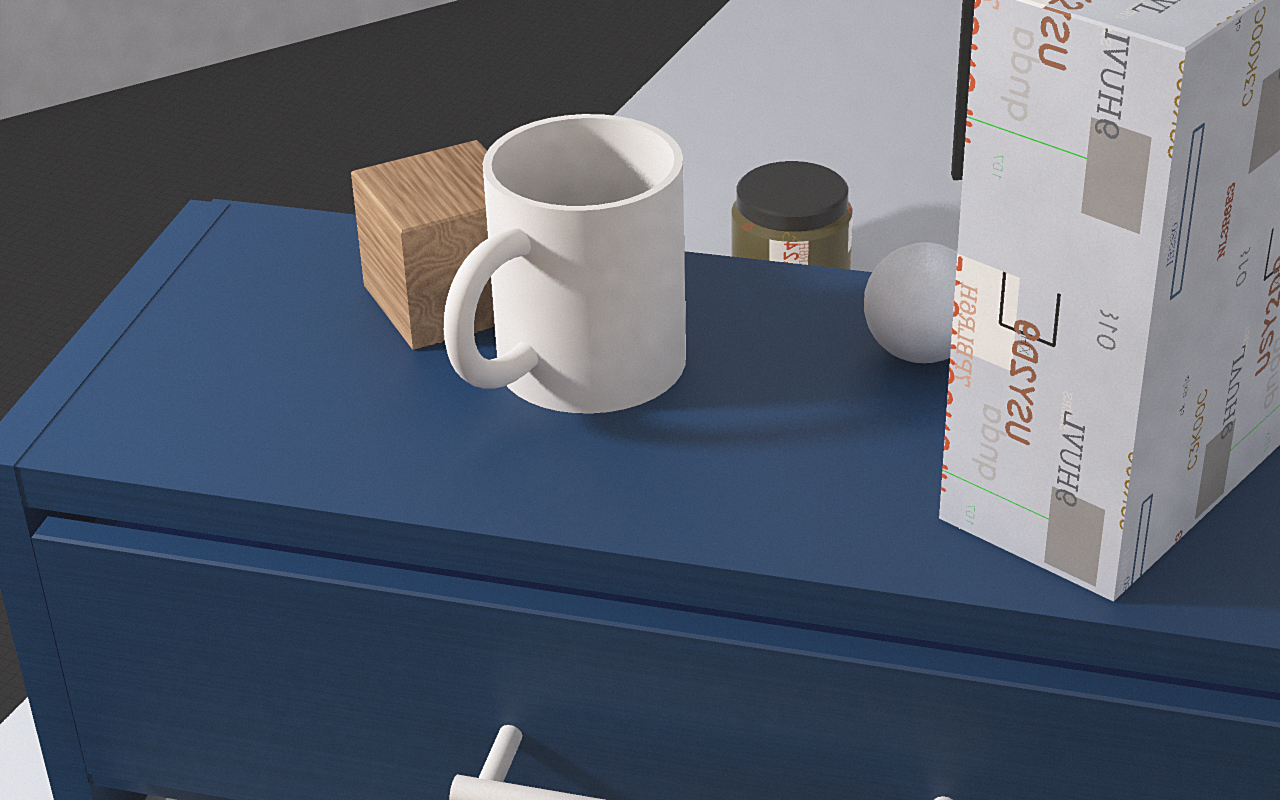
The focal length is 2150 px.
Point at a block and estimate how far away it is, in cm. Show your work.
Position in the image: (422, 236)
Edge pixels: (418, 155), (439, 342)
Size in the image = sqrt((439 - 418)^2 + (342 - 155)^2) = 188 px
Real size: about 7.1 cm
Depth = focal length * real size / size in the image = 2150 * 7.1 / 188 = 81.2 cm
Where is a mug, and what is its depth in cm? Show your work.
Position in the image: (578, 266)
Edge pixels: (565, 116), (565, 411)
Size in the image = 411 - 116 = 295 px
Real size: about 10.4 cm
Depth = focal length * real size / size in the image = 2150 * 10.4 / 295 = 75.8 cm
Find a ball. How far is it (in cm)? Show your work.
Position in the image: (913, 302)
Edge pixels: (905, 359), (913, 244)
Size in the image = sqrt((913 - 905)^2 + (359 - 244)^2) = 115 px
Real size: about 4.1 cm
Depth = focal length * real size / size in the image = 2150 * 4.1 / 115 = 76.7 cm
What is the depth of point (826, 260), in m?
1.532
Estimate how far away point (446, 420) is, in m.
0.750
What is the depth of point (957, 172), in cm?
153.0
